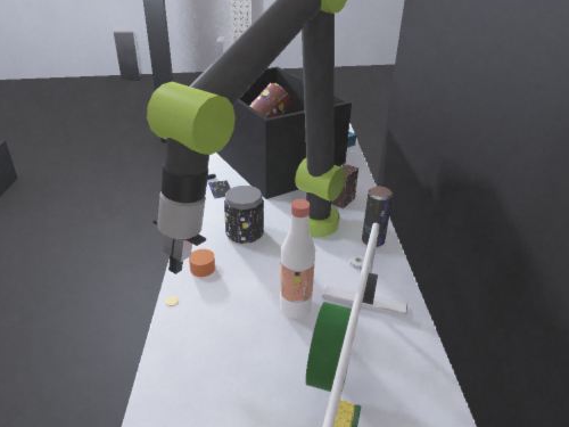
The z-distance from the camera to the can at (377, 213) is 96 cm.
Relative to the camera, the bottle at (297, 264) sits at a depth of 76 cm.
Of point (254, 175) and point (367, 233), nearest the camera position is point (367, 233).
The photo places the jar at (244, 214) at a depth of 96 cm.
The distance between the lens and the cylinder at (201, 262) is 91 cm.
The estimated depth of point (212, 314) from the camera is 84 cm.
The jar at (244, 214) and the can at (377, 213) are 29 cm apart.
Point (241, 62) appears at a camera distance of 61 cm.
